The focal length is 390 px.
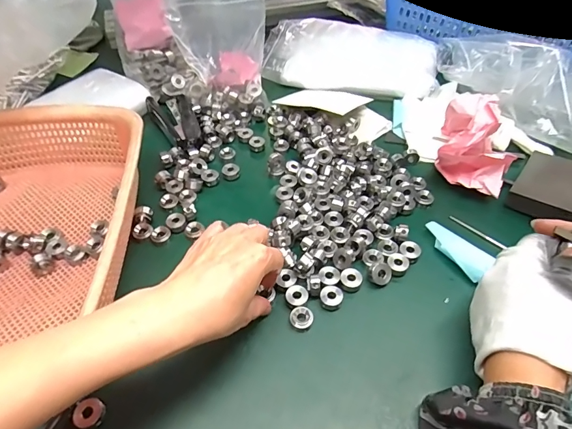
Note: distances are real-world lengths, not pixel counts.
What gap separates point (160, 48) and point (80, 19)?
0.134 meters

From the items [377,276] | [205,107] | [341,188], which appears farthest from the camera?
[205,107]

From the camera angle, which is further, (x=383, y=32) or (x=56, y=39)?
(x=383, y=32)

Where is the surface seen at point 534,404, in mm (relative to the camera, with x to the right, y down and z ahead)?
(140, 107, 220)

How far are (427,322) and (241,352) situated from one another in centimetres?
15.9

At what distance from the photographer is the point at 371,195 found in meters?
0.419

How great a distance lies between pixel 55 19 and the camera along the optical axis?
0.357m

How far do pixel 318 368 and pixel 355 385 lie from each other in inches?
1.23

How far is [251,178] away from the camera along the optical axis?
1.527 feet

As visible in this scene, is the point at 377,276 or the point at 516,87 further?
the point at 516,87

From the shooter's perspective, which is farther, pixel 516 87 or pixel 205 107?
pixel 205 107

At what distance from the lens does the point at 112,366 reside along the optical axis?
0.673 feet

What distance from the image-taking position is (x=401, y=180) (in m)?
0.427

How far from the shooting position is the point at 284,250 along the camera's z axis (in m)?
0.362

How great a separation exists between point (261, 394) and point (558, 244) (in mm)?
249

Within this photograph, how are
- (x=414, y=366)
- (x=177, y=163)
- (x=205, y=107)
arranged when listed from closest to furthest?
1. (x=414, y=366)
2. (x=177, y=163)
3. (x=205, y=107)

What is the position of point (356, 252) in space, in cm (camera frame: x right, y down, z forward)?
(6.6, 3.6, 36.7)

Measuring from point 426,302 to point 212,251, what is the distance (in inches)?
7.70

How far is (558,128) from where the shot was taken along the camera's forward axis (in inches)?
17.82

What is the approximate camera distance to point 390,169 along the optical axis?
44.0 centimetres

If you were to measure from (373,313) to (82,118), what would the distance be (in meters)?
0.362

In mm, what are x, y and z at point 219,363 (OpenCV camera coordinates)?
(-53, 120, 312)

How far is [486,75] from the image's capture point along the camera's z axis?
1.519 ft
